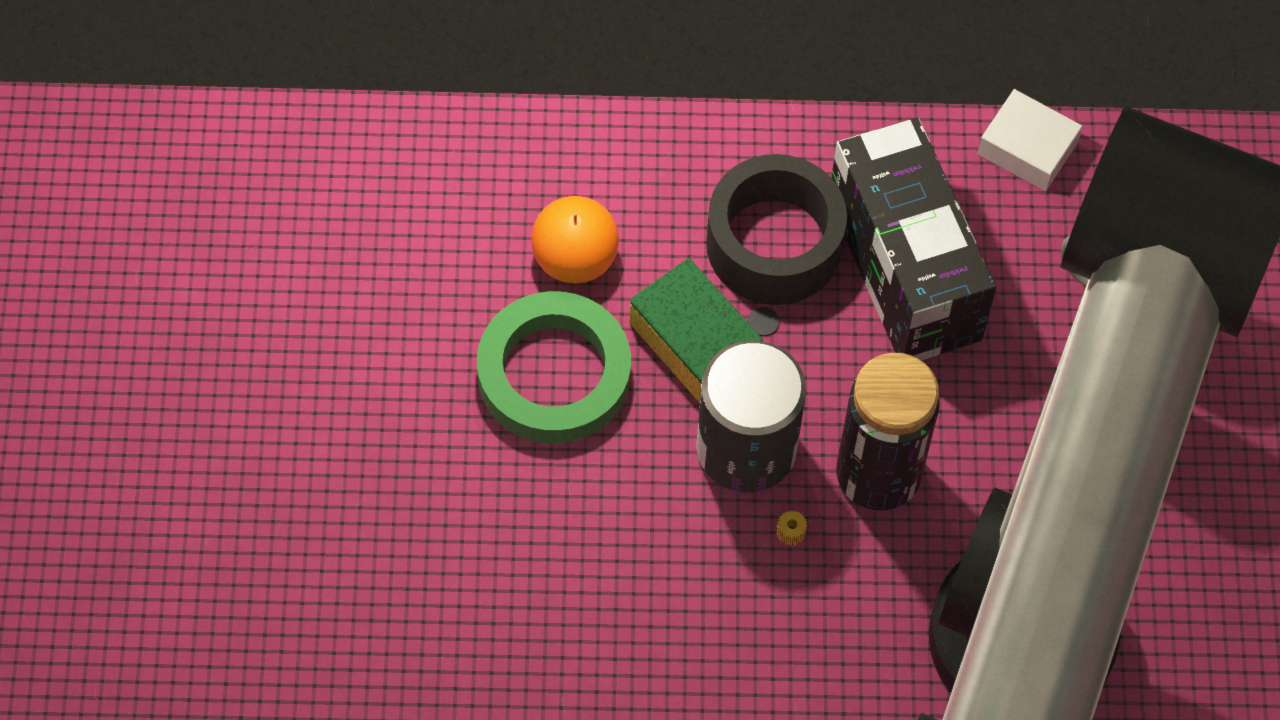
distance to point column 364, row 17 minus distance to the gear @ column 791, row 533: 3 ft
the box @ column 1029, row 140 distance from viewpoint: 8 ft
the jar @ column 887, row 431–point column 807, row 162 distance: 1 ft
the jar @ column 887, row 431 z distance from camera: 7 ft
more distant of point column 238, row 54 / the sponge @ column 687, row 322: point column 238, row 54
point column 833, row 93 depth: 11 ft
